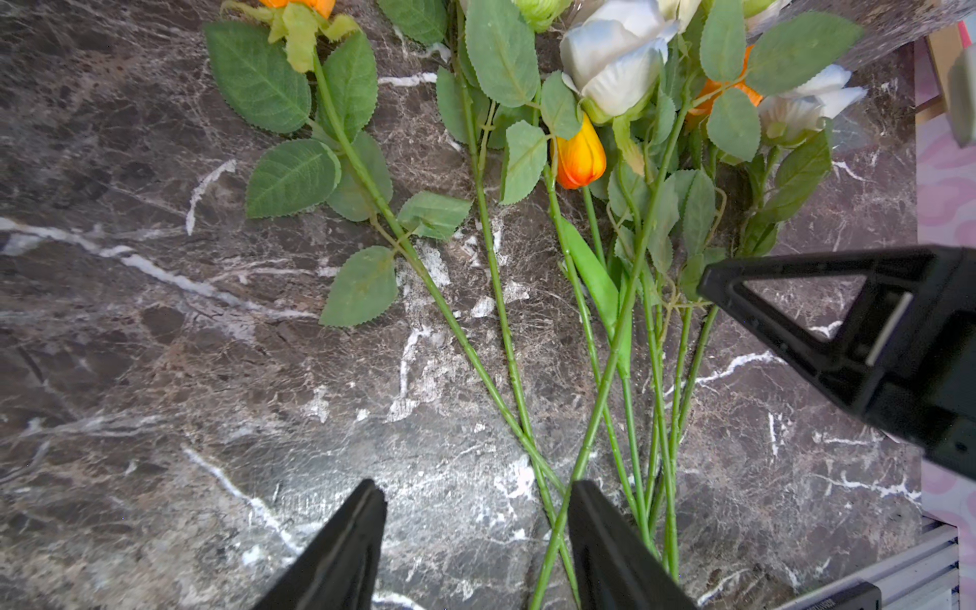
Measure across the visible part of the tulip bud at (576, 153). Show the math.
Physical size ~ 3.1 cm
Endpoints: (557, 163), (600, 142)
Size in the image = sqrt((600 - 557)**2 + (163 - 142)**2) = 48 px
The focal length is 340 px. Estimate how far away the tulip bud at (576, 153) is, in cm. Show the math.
Distance from the camera = focal length * physical size / size in the image = 340 * 3.1 / 48 = 22.0 cm
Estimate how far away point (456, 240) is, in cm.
22.0
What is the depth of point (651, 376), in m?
0.275
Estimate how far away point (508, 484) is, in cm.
22.8
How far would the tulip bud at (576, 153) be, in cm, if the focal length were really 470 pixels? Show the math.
Distance from the camera = focal length * physical size / size in the image = 470 * 3.1 / 48 = 30.4 cm
